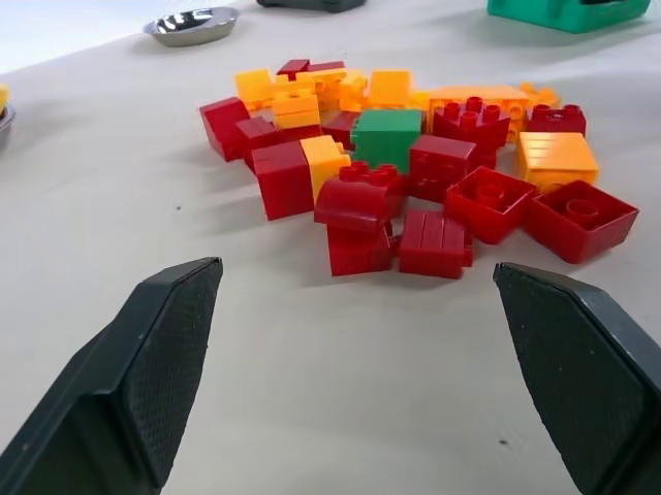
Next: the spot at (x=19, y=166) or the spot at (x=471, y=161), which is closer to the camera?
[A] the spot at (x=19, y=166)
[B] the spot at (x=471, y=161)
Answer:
B
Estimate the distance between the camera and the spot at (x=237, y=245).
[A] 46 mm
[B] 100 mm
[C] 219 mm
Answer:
C
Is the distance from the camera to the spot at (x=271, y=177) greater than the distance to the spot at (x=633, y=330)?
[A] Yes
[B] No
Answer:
A
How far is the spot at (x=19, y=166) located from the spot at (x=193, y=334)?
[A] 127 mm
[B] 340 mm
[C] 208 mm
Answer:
B
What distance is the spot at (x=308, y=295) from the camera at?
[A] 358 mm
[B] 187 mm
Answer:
B
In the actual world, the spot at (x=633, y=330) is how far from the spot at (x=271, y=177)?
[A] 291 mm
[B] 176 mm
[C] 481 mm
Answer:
B
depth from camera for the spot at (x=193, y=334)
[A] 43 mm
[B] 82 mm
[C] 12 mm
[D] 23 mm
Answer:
B
